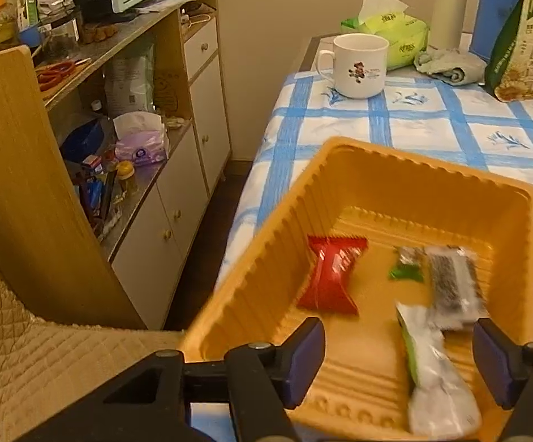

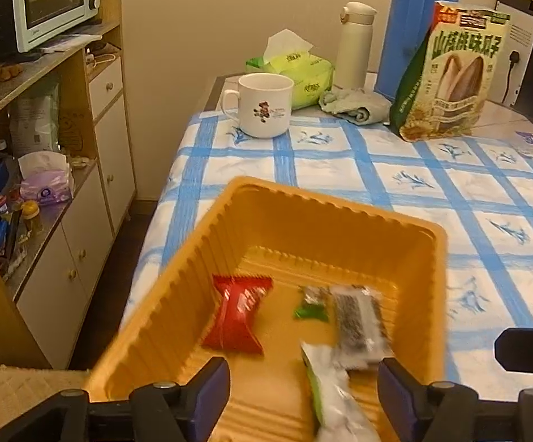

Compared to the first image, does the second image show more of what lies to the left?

No

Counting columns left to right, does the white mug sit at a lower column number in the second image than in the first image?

Yes

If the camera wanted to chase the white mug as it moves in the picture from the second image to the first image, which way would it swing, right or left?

Right

